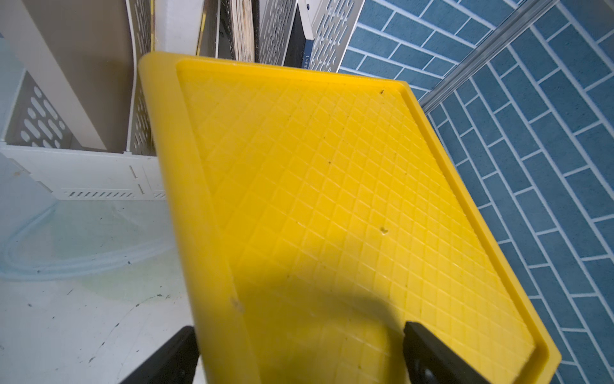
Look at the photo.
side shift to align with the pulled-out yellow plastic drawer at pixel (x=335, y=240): 0.016 m right
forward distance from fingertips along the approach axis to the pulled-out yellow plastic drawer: 0.019 m
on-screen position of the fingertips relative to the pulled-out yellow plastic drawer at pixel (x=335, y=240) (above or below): Below
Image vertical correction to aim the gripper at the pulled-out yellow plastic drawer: Up
